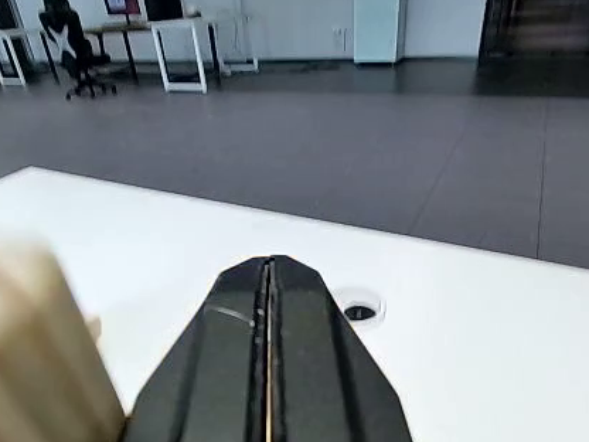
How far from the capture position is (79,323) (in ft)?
0.203

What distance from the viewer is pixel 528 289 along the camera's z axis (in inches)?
15.40

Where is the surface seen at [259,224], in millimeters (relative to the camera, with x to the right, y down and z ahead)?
(-43, 5, 530)

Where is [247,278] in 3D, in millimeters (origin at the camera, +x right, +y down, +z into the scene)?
(-9, 11, 81)

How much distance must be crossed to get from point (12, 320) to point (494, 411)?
1.000ft

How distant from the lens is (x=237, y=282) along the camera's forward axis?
80mm

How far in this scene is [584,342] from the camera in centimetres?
33.3

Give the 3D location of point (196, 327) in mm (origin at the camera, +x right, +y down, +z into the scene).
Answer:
(-16, 18, 69)

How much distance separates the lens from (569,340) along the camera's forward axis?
33.5 cm

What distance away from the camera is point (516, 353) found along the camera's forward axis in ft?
1.070

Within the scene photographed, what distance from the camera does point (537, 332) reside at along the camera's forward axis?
13.56 inches

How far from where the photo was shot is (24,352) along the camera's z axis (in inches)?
2.05

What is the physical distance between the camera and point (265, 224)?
52.9cm

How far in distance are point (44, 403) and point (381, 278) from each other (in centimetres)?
38.5
